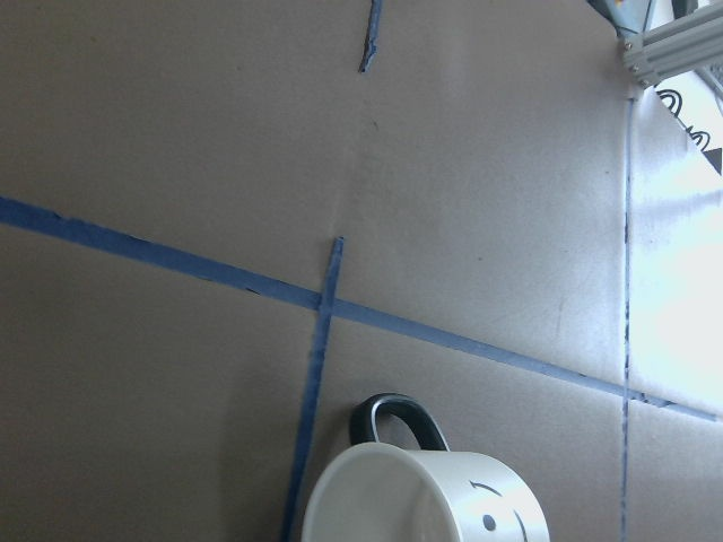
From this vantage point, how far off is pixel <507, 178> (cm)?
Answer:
42.4 cm from the camera.
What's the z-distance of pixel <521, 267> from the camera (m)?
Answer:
Estimated at 0.424 m.
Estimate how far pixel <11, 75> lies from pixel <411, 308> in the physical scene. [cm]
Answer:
About 23.4 cm.
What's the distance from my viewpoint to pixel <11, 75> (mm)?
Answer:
The camera is 198 mm from pixel <11, 75>.
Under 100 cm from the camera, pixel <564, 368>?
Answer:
Yes
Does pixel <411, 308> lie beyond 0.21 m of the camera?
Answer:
Yes
